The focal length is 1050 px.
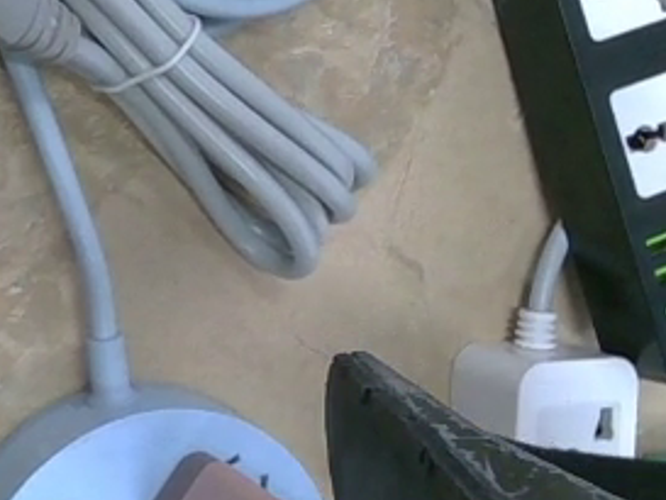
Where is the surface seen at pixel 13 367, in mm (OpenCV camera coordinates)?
(-88, 32, 279)

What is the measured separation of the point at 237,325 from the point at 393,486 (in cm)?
19.8

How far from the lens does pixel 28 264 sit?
278 millimetres

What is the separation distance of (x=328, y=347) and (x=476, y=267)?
6.1cm

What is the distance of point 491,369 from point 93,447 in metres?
0.138

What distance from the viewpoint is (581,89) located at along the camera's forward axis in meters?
0.330

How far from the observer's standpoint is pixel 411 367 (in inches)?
13.80

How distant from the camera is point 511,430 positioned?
336mm

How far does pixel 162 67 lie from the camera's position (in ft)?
0.795

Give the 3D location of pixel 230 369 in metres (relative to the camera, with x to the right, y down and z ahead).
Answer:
(-0.032, 0.035, 0.315)

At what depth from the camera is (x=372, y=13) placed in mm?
330

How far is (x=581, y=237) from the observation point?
0.358 m

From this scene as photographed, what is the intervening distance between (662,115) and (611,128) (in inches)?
0.70

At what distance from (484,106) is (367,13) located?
53mm

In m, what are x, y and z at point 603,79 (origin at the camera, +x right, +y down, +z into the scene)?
(0.078, -0.051, 0.332)

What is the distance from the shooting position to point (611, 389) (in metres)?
0.353

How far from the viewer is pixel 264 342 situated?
1.051 ft
